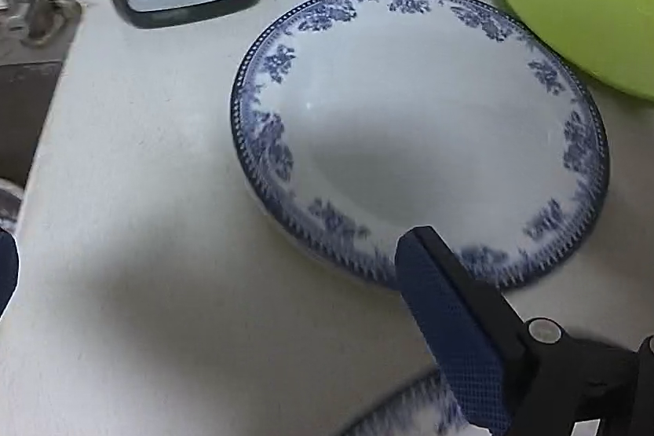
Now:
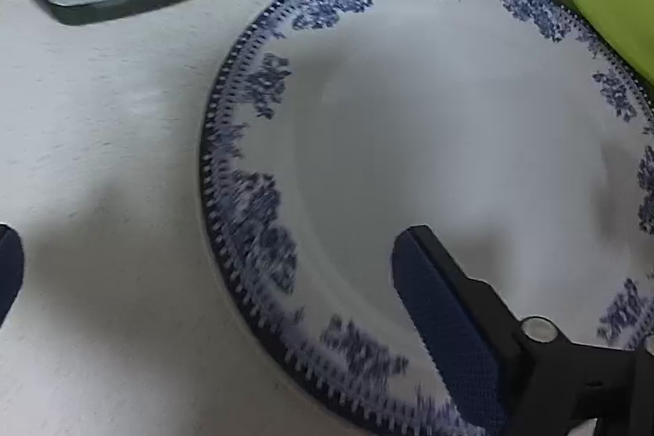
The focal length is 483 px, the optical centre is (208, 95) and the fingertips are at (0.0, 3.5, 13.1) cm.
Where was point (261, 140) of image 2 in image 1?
[275, 95]
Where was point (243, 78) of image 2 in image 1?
[262, 59]
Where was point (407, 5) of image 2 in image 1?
[383, 17]
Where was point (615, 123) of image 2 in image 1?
[546, 98]
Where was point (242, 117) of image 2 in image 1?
[260, 81]
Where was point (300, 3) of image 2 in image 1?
[305, 14]
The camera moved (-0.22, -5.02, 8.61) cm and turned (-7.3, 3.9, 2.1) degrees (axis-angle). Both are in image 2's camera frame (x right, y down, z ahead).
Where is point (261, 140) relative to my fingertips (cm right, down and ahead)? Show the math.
Match in image 1: (275, 95)
Lens distortion: small
Corrected for the turn = (275, 95) rotated by (7.3, -3.9, -2.1) degrees = (241, 31)
Disparity in y = 31 − 140 = -109 px
Pixels from centre = 31 − 95 = -64 px
Depth = (focal length × move down − pixels from centre × move ahead) ÷ disparity = (483 × (-5.02) − (-64) × 8.61) ÷ (-109) = (-2424.66 − (-551.04)) ÷ (-109) = -1873.62 ÷ (-109) = 17.2 cm
Right of the camera = (x − centre x) × depth ÷ focal length = (261 − 208) × 17.2 ÷ 483 = 1.9 cm
Down from the camera = (y − centre y) × depth ÷ focal length = (140 − 95) × 17.2 ÷ 483 = 1.6 cm
From the fingertips = (right, down, depth) − fingertips = (1.9, 1.6, 17.2) − (0.0, 3.5, 13.1) = (1.9, -1.9, 4.1) cm
Between the fingers? no
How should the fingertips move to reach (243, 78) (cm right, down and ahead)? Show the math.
Match in image 1: (262, 59)
Lens distortion: small
Corrected for the turn = (262, 59) rotated by (7.3, -3.9, -2.1) degrees = (227, -5)
Disparity in y = -5 − 78 = -83 px
Pixels from centre = -5 − 95 = -100 px
Depth = (focal length × move down − pixels from centre × move ahead) ÷ disparity = (483 × (-5.02) − (-100) × 8.61) ÷ (-83) = (-2424.66 − (-861)) ÷ (-83) = -1563.66 ÷ (-83) = 18.8 cm
Right of the camera = (x − centre x) × depth ÷ focal length = (243 − 208) × 18.8 ÷ 483 = 1.4 cm
Down from the camera = (y − centre y) × depth ÷ focal length = (78 − 95) × 18.8 ÷ 483 = -0.7 cm
From the fingertips = (right, down, depth) − fingertips = (1.4, -0.7, 18.8) − (0.0, 3.5, 13.1) = (1.4, -4.2, 5.7) cm
Between the fingers? no
